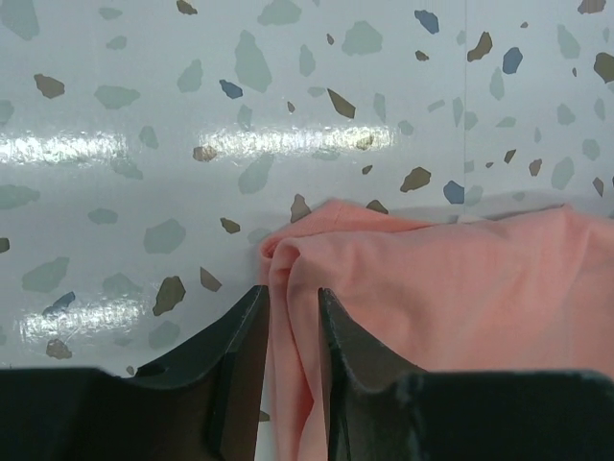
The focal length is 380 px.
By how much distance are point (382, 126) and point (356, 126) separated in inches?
0.57

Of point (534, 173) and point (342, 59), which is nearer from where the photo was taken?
point (342, 59)

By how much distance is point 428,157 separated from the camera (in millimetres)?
203

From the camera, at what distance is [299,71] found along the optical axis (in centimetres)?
17.8

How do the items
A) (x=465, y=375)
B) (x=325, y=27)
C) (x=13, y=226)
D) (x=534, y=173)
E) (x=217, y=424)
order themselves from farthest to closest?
(x=534, y=173) → (x=325, y=27) → (x=13, y=226) → (x=217, y=424) → (x=465, y=375)

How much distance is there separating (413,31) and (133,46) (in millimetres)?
135

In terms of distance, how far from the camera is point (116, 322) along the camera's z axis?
0.559 ft

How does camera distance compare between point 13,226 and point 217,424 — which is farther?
point 13,226

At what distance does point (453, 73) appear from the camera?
200 millimetres

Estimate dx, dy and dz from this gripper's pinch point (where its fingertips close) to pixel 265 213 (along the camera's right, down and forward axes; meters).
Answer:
(-0.015, -0.034, 0.034)

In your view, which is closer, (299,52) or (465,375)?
(465,375)

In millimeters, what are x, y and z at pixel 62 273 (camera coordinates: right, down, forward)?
(-109, 17, 162)

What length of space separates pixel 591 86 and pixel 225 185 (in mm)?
228

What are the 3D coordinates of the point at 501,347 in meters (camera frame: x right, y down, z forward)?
(0.098, 0.059, 0.193)

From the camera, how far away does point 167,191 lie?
0.169m

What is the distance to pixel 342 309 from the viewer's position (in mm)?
115

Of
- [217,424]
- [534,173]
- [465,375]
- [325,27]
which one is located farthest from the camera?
[534,173]

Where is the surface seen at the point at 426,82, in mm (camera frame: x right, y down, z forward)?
(60, -80, 196)

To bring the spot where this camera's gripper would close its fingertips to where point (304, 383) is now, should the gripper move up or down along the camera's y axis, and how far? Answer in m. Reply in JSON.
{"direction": "down", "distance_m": 0.048}

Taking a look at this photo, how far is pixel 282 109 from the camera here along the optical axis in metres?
0.178

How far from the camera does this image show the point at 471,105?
20.6cm

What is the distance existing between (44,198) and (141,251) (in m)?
0.044

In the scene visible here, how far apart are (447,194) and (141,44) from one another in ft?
0.550

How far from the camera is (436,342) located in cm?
17.3

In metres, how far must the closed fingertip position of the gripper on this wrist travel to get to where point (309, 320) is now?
0.028

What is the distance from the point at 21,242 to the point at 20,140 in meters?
0.042

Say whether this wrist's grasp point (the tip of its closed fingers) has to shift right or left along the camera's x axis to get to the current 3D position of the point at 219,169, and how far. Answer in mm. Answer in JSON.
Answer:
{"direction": "left", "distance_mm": 36}
